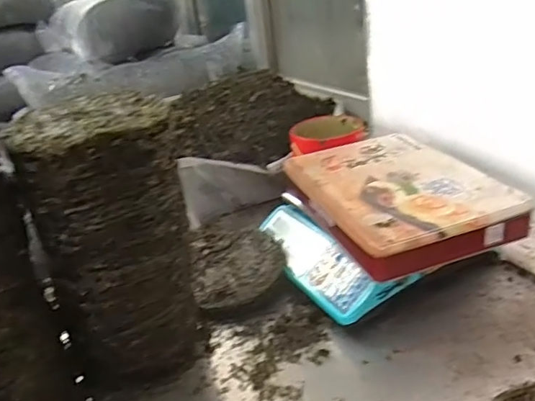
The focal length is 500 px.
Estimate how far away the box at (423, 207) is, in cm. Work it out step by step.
Edges: (284, 163), (528, 232)
Actual size ≈ 44.3 cm
Apparent size = √((528 − 284)² + (232 − 163)²) = 254 px
Depth = focal length × actual size ÷ apparent size = 500 × 44.3 ÷ 254 = 87.2 cm
